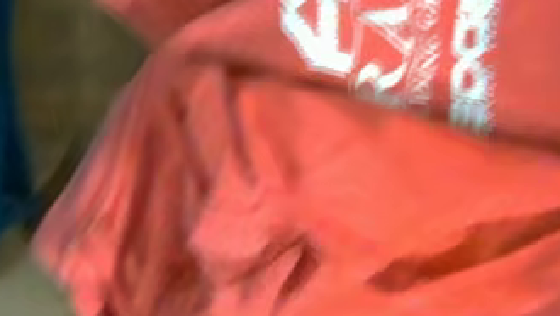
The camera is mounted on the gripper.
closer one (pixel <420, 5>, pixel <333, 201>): Pixel <333, 201>
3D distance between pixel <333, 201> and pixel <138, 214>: 2.8 inches
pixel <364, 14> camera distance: 8.6 inches
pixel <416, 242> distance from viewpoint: 8.0 inches
